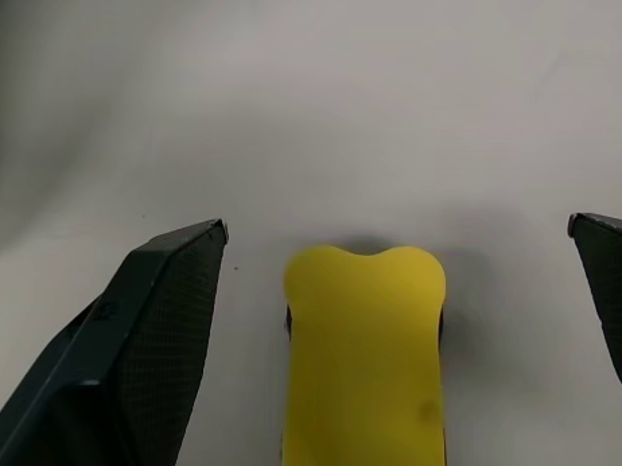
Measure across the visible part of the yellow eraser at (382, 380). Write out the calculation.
Physical size ~ 3.1 cm
Endpoints: (288, 380), (440, 380)
Apparent size = 440 - 288 = 152 px
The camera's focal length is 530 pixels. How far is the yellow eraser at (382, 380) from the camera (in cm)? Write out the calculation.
Depth = focal length * physical size / apparent size = 530 * 3.1 / 152 = 10.8 cm
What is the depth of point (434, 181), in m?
0.147
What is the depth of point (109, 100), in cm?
15.5
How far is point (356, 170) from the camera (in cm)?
14.8
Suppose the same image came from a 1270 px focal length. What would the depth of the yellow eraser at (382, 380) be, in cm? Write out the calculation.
Depth = focal length * physical size / apparent size = 1270 * 3.1 / 152 = 25.9 cm
